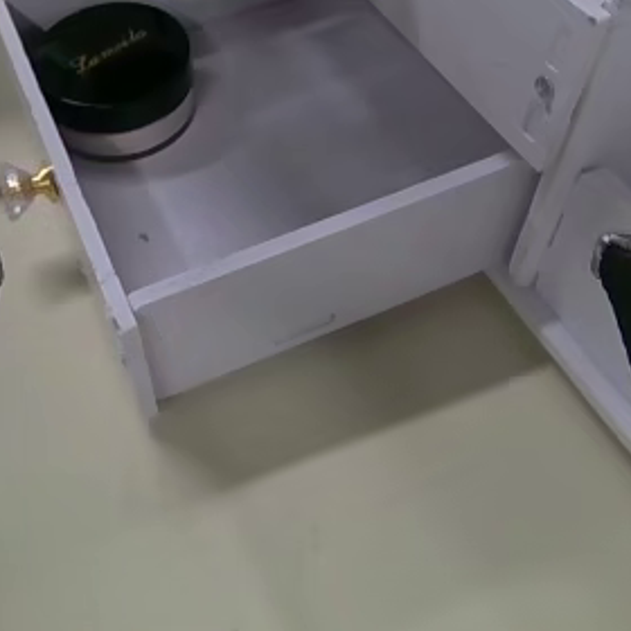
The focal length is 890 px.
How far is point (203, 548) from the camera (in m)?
0.226
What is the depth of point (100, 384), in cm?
25.8
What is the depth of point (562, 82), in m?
0.204
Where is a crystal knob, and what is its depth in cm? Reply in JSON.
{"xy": [19, 185], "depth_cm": 26.5}
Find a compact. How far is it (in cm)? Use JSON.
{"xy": [113, 66], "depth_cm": 28.7}
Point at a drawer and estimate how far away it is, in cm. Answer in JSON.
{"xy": [503, 25], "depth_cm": 21.5}
